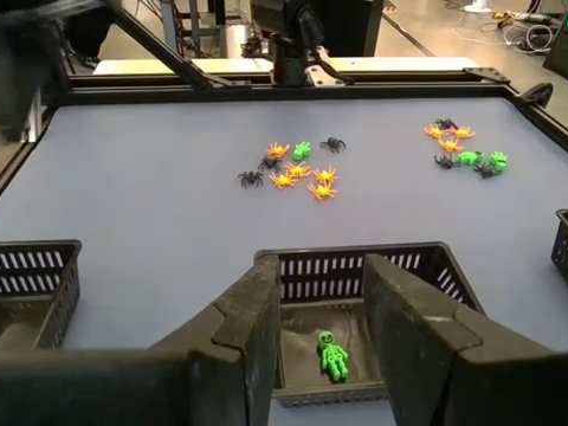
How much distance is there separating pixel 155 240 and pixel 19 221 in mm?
146

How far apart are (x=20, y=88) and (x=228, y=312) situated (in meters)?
0.279

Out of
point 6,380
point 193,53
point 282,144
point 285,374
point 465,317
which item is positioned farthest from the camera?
point 193,53

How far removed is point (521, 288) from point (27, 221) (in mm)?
479

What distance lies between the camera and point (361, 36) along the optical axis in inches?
91.49

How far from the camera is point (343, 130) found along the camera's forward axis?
539mm

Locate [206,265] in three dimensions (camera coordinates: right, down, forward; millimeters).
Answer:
(-71, 48, 351)

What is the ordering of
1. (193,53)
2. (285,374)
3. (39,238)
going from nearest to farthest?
(285,374)
(39,238)
(193,53)

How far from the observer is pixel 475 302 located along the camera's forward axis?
0.866 feet

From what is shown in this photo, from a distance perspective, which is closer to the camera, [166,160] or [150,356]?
[150,356]

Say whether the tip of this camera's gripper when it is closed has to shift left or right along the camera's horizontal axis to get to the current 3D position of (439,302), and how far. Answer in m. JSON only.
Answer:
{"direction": "right", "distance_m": 0.019}

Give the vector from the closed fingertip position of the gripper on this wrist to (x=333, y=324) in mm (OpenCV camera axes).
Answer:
(28, 71, 196)

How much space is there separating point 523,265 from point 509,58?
3427 millimetres

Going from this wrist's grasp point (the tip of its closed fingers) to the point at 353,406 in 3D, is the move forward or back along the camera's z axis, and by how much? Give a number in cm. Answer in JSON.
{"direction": "forward", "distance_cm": 15.2}

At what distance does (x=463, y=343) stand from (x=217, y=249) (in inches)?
12.64

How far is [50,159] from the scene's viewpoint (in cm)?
47.0

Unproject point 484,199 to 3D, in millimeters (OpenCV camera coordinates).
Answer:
(228, -16, 434)

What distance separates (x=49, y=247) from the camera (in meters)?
0.292

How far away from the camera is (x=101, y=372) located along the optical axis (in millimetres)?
34

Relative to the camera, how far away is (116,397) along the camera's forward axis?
0.035m

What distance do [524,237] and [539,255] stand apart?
0.024 metres

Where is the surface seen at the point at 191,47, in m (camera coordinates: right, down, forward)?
(-0.631, -1.122, 2.591)

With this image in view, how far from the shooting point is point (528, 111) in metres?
0.586

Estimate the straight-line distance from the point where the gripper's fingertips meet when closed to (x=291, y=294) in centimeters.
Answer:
21.1

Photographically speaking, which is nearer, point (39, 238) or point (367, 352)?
point (367, 352)

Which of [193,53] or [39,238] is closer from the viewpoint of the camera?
[39,238]

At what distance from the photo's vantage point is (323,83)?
61.7cm
